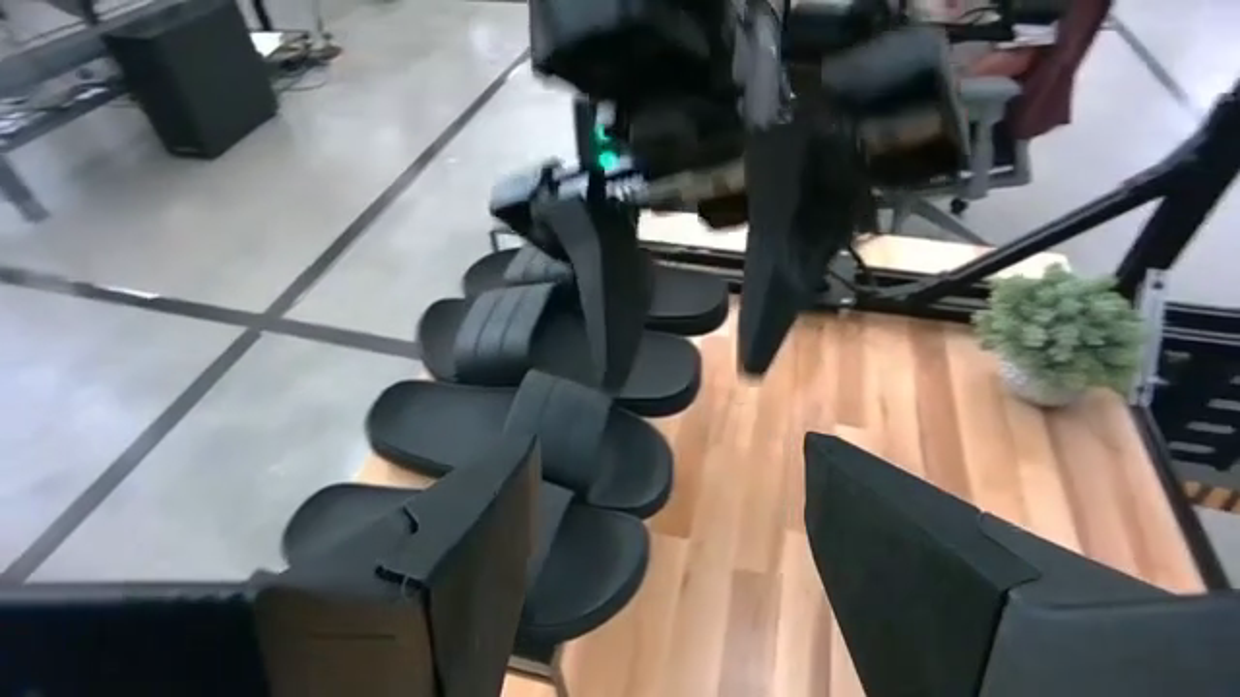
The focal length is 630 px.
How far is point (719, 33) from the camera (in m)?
0.208
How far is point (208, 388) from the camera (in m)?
1.985
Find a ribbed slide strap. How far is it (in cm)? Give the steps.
Location: (566, 415)
Edge pixels: (507, 415), (599, 446)
Span in pixels = √((599 − 507)² + (446 − 415)²) = 97 px
Real span ≈ 6.8 cm
Depth = focal length × real span / span in pixels = 630 × 6.8 / 97 = 44.2 cm
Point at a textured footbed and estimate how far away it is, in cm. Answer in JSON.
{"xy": [433, 419], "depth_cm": 47.7}
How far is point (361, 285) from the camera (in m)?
2.362
